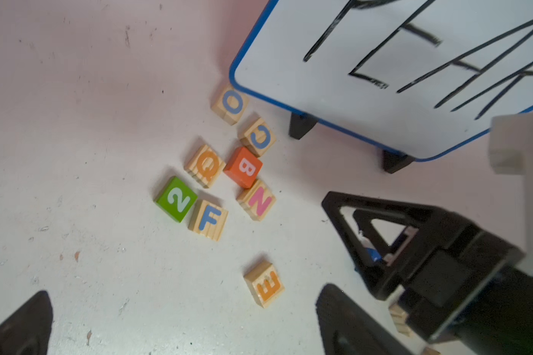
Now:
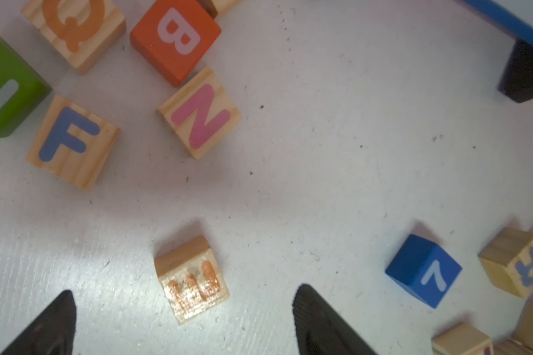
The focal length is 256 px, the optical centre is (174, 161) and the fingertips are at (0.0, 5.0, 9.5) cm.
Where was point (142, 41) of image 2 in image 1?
[232, 173]
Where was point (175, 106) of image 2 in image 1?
[249, 198]
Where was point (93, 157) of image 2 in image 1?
[219, 225]
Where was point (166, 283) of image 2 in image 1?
[255, 285]
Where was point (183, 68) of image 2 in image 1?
[250, 181]
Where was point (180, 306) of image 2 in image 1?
[262, 297]
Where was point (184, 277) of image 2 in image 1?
[263, 281]
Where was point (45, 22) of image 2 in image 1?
[197, 171]
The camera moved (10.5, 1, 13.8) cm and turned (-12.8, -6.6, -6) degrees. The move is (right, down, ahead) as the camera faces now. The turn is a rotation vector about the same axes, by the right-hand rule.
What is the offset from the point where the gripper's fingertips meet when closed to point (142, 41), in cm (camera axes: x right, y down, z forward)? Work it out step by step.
Match in image 1: (232, 173)
Lens distortion: small
Without the rotation = (232, 173) rotated by (12.8, 6.6, 6) degrees = (266, 123)
Disparity in x = 266 - 142 = 124 px
Pixels from centre = 266 - 174 = 92 px
Depth = (focal length × move right - pixels from centre × move ahead) / disparity = (256 × 10.5 - 92 × 13.8) / 124 = (2688 - 1269.6) / 124 = 1418.4 / 124 = 11.4 cm
Right of the camera ≈ -1.5 cm
Down from the camera ≈ -5.0 cm
From the fingertips = (right, down, depth) - fingertips = (-1.5, -5.0, 11.4) - (0.0, 5.0, 9.5) = (-1.5, -10.0, 1.9) cm
Between the fingers? no
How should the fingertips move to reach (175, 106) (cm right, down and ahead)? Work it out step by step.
Match in image 1: (249, 198)
Lens distortion: small
Without the rotation = (249, 198) rotated by (12.8, 6.6, 6) degrees = (280, 150)
Disparity in x = 280 - 175 = 105 px
Pixels from centre = 280 - 174 = 106 px
Depth = (focal length × move right - pixels from centre × move ahead) / disparity = (256 × 10.5 - 106 × 13.8) / 105 = (2688 - 1462.8) / 105 = 1225.2 / 105 = 11.7 cm
Right of the camera ≈ 0.0 cm
Down from the camera ≈ -2.3 cm
From the fingertips = (right, down, depth) - fingertips = (0.0, -2.3, 11.7) - (0.0, 5.0, 9.5) = (0.0, -7.3, 2.2) cm
Between the fingers? no
